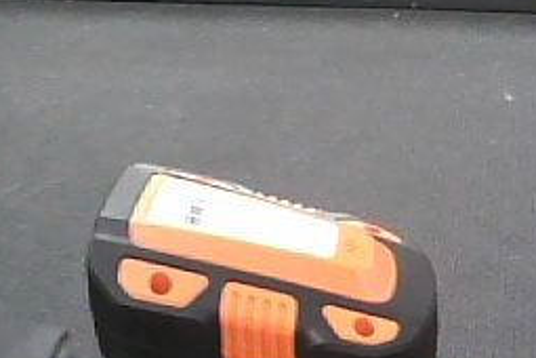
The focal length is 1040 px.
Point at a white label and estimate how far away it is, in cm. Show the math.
Position in the image: (183, 205)
Endpoints: (154, 198), (338, 236)
Apparent span = √((338 - 154)² + (236 - 198)²) = 188 px
Real span ≈ 5.5 cm
Distance = focal length · real span / apparent span = 1040 · 5.5 / 188 = 30.4 cm
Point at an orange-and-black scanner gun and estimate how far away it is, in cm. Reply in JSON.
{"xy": [284, 302], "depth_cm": 29.3}
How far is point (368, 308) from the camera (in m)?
0.298
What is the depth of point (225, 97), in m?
0.798
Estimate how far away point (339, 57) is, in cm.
86.3
